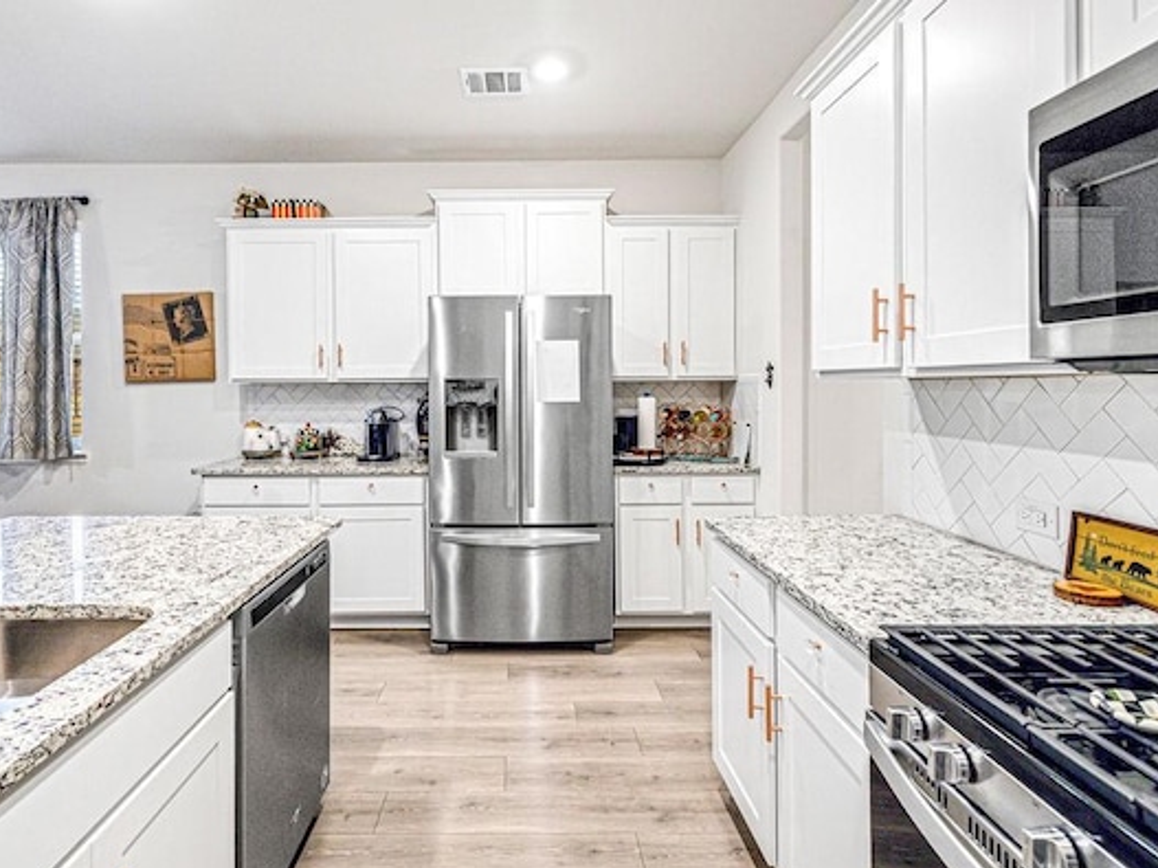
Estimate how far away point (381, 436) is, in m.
4.996
